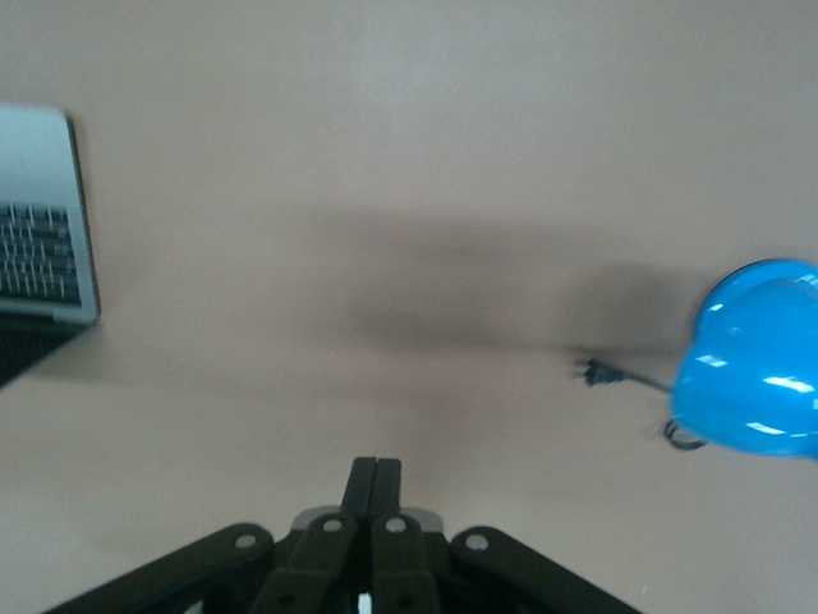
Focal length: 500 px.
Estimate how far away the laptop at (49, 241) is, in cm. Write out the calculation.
Real size ≈ 23.3 cm
Endpoints: (49, 109), (49, 353)
Size in the image = 353 - 109 = 244 px
Distance from the camera = focal length × real size / size in the image = 500 × 23.3 / 244 = 47.7 cm
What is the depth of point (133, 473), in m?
0.603
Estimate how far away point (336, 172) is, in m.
0.467
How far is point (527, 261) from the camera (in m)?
0.489
